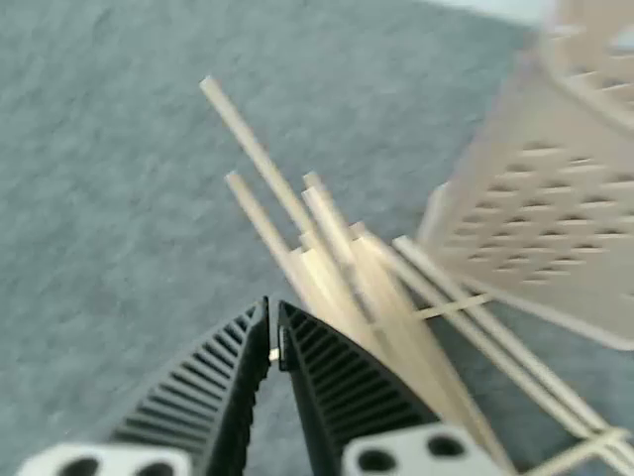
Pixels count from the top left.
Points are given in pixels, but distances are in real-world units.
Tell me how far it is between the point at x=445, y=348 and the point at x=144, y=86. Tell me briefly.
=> About 10.0 inches.
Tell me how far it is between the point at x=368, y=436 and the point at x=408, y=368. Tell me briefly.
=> About 6.4 inches.
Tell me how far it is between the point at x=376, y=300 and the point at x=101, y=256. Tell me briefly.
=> About 6.2 inches.
